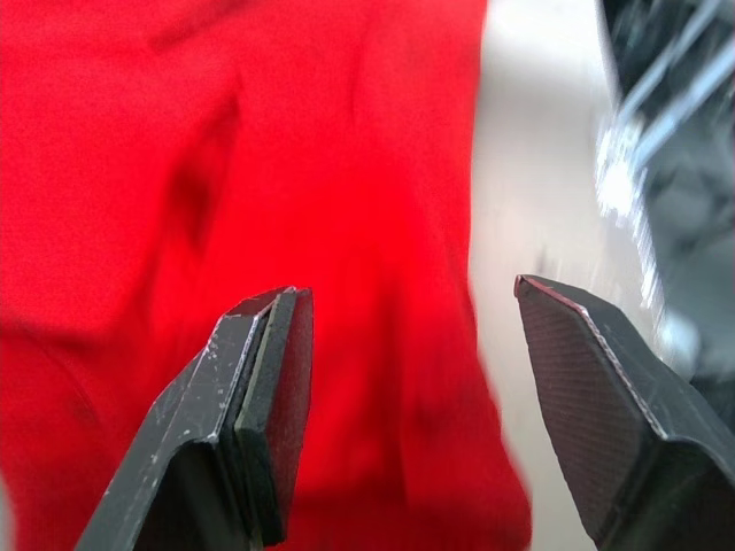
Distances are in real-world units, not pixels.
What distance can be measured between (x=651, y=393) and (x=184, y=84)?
168 mm

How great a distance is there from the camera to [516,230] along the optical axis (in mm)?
171

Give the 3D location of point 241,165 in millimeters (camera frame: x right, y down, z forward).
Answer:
(-43, -37, 153)

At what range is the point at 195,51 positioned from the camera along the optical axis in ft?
0.597

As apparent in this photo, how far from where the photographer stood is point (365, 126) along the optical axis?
183 mm

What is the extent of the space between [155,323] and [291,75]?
13.7 cm

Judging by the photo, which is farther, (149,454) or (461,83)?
(461,83)

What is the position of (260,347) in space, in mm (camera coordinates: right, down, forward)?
(-16, 11, 68)

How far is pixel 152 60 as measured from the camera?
0.167 metres

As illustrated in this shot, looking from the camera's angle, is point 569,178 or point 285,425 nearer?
point 285,425

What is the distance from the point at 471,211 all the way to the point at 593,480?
116 millimetres

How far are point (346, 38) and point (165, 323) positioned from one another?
19.1cm

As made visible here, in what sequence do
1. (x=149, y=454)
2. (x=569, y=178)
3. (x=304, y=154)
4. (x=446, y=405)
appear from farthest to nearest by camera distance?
(x=569, y=178), (x=304, y=154), (x=446, y=405), (x=149, y=454)

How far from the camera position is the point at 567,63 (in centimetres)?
30.6

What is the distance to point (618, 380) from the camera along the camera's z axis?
6.1 centimetres

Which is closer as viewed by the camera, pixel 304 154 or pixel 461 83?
pixel 304 154

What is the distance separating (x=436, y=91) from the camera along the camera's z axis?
0.732ft

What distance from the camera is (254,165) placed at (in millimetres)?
155

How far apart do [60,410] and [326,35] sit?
212 millimetres

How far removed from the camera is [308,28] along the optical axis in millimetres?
231

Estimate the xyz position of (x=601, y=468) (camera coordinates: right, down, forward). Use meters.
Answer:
(0.034, 0.028, 0.065)

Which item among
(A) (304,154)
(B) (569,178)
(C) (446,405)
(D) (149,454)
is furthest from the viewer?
(B) (569,178)

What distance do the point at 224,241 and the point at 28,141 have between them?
0.055m
